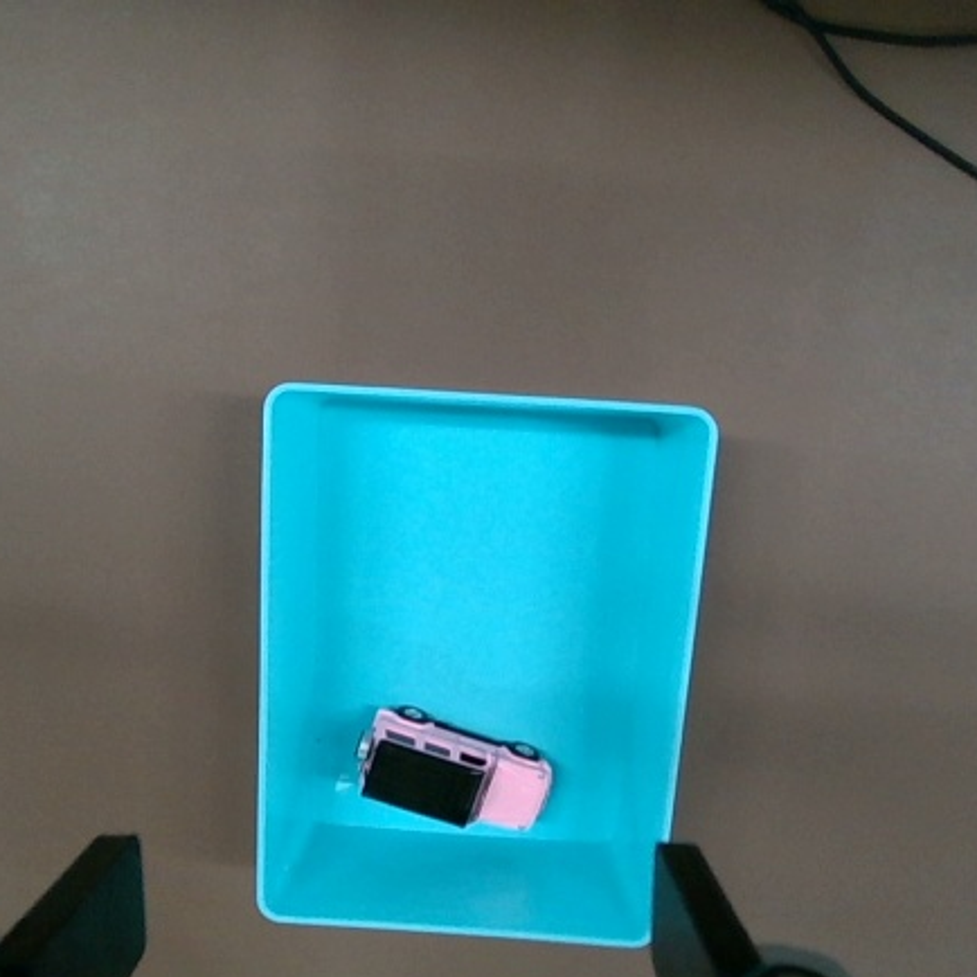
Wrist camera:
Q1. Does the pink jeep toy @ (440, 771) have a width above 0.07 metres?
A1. No.

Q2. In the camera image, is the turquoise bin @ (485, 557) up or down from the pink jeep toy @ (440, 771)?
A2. up

